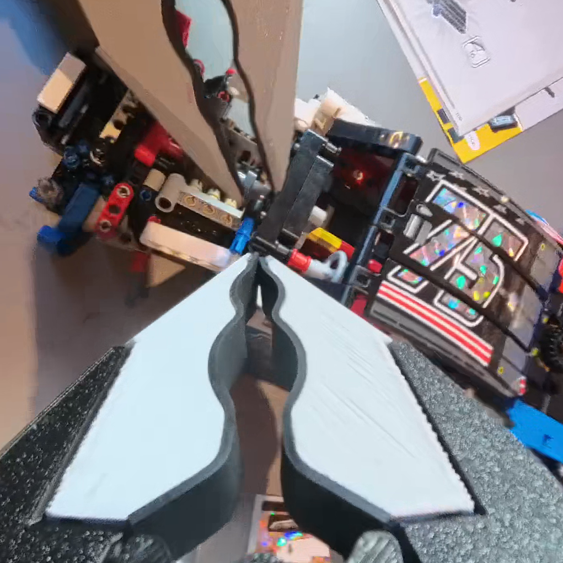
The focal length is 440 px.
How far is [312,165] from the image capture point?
182 mm

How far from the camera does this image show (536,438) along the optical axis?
7.89 inches

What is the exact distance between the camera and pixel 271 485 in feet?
0.682

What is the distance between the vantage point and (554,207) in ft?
0.946

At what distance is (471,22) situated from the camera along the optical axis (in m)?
0.283

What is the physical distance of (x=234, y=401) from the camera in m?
0.207

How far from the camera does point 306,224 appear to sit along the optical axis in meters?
0.176

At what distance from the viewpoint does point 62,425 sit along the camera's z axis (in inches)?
2.92

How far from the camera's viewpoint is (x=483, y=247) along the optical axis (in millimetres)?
178

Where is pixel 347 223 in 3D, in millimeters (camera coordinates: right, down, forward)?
(30, -26, 208)
